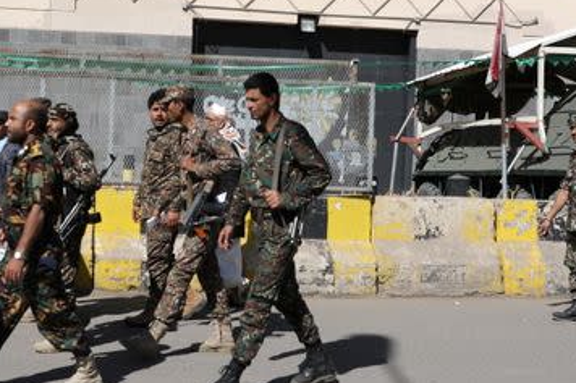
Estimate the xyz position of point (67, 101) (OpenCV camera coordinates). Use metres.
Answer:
(-2.68, -1.10, 13.20)

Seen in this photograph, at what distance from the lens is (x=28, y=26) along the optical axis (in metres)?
21.4

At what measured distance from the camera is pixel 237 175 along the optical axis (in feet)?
24.6

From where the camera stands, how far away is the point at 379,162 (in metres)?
23.2

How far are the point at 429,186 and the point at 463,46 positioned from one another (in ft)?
27.8

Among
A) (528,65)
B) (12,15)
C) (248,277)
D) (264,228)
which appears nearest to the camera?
(264,228)

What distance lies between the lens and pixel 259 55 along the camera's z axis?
23.1 m

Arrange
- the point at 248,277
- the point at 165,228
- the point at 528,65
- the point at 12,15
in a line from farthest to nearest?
the point at 12,15 > the point at 528,65 > the point at 248,277 > the point at 165,228

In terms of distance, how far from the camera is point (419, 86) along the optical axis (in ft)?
56.2

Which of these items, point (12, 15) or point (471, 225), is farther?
point (12, 15)

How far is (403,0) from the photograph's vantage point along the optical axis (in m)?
23.5

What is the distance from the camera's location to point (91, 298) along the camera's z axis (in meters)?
9.60

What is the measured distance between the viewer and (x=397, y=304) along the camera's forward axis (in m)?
9.78

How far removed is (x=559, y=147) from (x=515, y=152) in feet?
2.51

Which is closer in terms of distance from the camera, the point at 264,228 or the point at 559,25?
the point at 264,228

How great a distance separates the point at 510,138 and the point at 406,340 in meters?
7.66

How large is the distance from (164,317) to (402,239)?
3.81 meters

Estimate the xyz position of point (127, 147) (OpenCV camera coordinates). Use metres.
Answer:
(-1.91, -0.52, 12.96)

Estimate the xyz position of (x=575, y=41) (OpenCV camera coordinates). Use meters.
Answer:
(3.75, -1.98, 14.71)

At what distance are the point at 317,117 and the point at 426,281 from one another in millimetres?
2949

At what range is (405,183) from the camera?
22.8 m

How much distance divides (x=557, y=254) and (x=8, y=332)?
6.51 metres

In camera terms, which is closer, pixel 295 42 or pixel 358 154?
pixel 358 154
